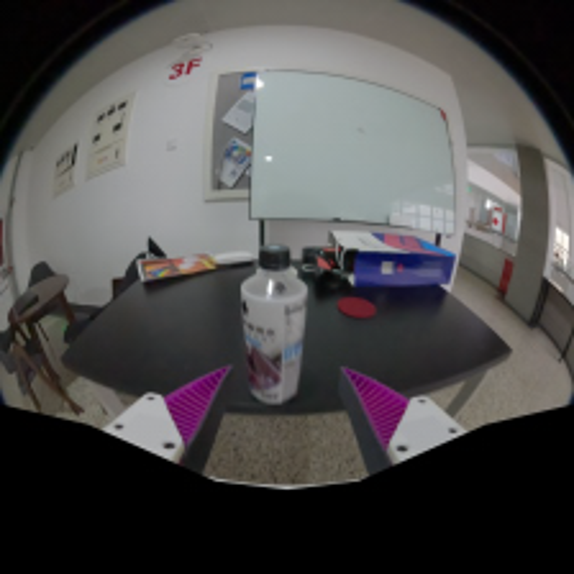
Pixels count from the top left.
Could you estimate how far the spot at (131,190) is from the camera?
128.7 centimetres
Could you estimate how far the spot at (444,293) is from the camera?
57.9 centimetres
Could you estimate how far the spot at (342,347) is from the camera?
36.6 centimetres
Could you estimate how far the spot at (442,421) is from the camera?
6.6 centimetres
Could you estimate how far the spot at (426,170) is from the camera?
95.8 centimetres
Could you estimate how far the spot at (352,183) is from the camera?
98.2 centimetres
